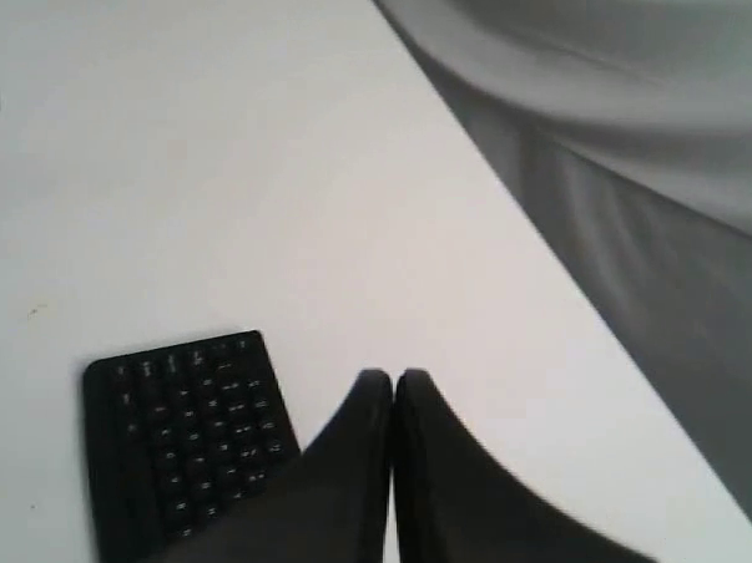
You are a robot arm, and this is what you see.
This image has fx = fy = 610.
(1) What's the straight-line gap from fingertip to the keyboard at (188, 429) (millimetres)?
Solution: ~384 millimetres
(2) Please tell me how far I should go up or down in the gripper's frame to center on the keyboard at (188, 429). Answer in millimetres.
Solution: 198 millimetres down
